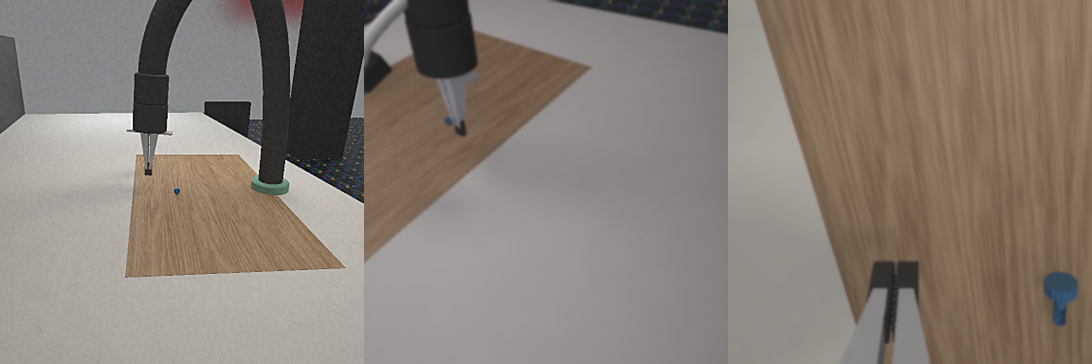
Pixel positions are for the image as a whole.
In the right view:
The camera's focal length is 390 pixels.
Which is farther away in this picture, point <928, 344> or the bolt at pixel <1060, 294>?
It's point <928, 344>.

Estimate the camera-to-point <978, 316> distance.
The camera is 7.6 inches from point <978, 316>.

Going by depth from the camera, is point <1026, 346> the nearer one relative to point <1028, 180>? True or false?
false

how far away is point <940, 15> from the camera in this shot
The camera is 5.4 inches from point <940, 15>.

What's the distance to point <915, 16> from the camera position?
5.4 inches, roughly.

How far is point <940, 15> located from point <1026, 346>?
The distance is about 6.4 inches.

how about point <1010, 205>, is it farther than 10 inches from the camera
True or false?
false

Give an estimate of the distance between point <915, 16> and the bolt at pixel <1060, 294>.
That's roughly 5.0 inches.

